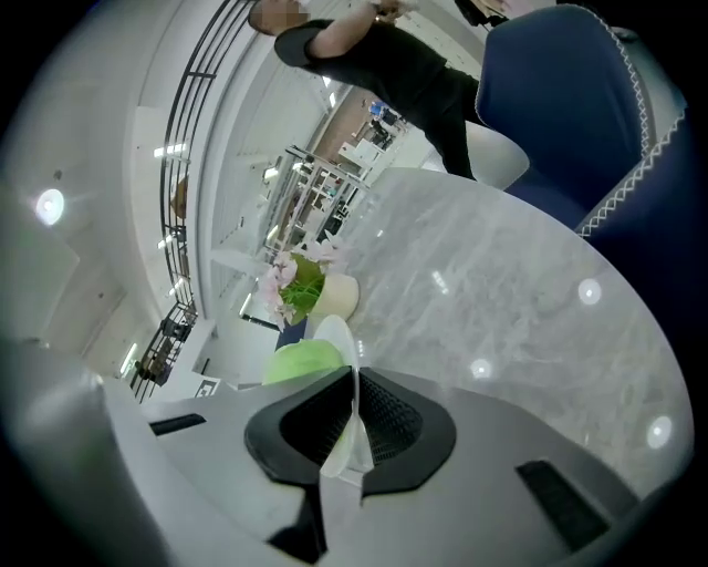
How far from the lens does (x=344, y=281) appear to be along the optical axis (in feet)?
1.300

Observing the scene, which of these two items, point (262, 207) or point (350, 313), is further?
point (262, 207)

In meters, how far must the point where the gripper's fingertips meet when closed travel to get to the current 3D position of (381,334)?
0.198

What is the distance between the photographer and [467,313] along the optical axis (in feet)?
0.575

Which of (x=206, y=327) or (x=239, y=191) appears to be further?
(x=206, y=327)

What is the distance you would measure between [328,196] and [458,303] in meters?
2.574

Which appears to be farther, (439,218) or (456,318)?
(439,218)

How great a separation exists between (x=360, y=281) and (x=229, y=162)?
331.1 cm

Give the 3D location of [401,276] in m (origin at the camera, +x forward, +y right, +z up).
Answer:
(0.312, 0.087, 0.018)

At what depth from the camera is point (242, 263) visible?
263.0 centimetres

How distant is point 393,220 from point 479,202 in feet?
0.786

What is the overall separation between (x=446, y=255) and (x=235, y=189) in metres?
4.006

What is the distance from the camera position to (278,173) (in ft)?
6.250

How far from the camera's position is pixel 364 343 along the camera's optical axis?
12.75 inches

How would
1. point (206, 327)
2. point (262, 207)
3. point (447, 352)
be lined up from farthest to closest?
point (206, 327) > point (262, 207) > point (447, 352)

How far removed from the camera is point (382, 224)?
1.568ft

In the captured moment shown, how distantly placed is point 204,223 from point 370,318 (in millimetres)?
3129

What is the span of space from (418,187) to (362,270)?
0.271m

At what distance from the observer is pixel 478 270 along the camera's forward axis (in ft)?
0.594

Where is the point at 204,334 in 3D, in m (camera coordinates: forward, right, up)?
(3.427, -4.003, -1.301)

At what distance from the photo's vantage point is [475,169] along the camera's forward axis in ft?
4.294

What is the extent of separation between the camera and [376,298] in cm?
35.3

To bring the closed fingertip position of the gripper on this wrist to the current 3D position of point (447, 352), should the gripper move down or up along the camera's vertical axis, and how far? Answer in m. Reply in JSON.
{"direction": "down", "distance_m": 0.027}

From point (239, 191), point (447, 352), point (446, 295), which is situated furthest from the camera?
point (239, 191)

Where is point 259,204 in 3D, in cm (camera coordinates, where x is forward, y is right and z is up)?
(223.7, -149.2, 126.7)

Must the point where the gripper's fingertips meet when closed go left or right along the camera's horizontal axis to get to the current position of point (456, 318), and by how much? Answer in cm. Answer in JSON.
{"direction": "right", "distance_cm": 13.1}

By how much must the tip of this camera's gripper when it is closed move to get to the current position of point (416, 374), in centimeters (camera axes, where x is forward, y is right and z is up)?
(9.2, 8.8, -6.5)
